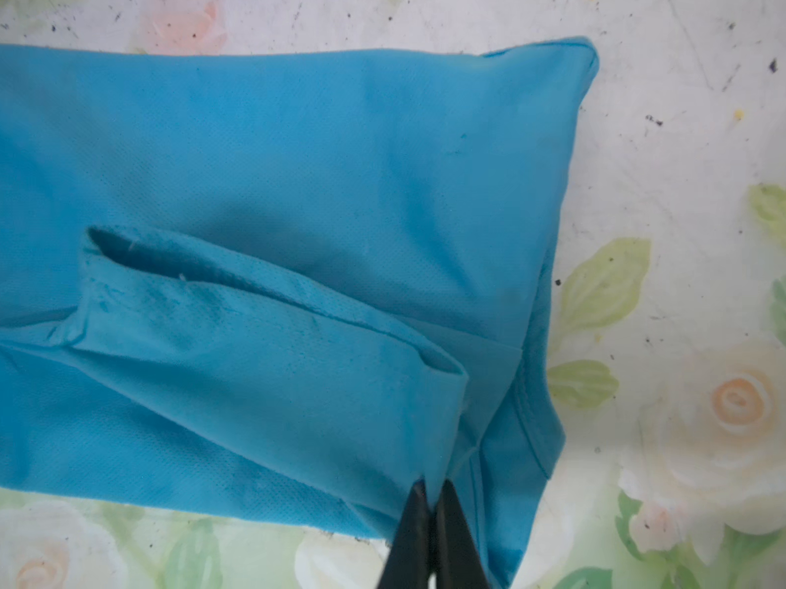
Query: Move the jaws to point at the fabric @ (x=260, y=241): how far each way? No need to be exact.
Result: 3 inches left and 2 inches up.
Query: After going 8 inches forward, am I still short of the fabric @ (x=260, y=241)?
Result: no
